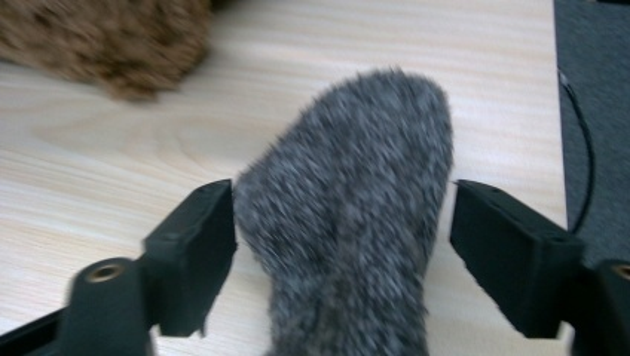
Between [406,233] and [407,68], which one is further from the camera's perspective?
[407,68]

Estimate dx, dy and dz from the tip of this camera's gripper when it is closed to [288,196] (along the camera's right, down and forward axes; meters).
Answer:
(-0.019, 0.001, 0.013)

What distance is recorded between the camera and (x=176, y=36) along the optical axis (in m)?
0.180

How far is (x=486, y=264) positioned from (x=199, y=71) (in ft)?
0.640

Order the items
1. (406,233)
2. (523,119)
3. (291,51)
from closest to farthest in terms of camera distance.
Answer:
1. (406,233)
2. (523,119)
3. (291,51)

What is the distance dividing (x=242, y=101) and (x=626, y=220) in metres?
0.949

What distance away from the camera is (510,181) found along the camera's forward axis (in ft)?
0.555

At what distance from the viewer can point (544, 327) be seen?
0.067 meters

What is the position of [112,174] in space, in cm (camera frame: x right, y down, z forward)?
(-11.6, -0.2, 18.4)

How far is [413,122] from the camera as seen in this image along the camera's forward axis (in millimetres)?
115

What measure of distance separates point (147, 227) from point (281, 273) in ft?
0.293

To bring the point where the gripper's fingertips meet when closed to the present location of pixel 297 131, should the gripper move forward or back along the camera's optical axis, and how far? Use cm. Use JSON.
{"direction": "forward", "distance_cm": 2.0}

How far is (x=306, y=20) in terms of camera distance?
0.716ft

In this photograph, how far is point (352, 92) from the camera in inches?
4.97

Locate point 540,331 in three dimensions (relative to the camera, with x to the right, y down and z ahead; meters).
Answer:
(0.048, 0.033, 0.068)

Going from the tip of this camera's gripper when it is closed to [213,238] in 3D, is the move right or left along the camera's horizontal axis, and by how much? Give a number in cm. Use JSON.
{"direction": "left", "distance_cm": 3.4}

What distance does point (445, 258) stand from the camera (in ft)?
0.514

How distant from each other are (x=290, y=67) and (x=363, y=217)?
0.135m

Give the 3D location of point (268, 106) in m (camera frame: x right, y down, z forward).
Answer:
(-0.028, -0.043, 0.195)

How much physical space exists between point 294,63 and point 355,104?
9.9cm

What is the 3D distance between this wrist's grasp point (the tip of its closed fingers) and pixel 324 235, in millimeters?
18

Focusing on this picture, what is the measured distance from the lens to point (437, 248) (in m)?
0.159

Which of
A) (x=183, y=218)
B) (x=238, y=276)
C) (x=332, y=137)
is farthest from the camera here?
(x=238, y=276)

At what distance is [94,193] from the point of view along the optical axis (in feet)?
0.593

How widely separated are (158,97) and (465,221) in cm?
19.1

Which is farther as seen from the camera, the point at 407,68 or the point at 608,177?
the point at 608,177
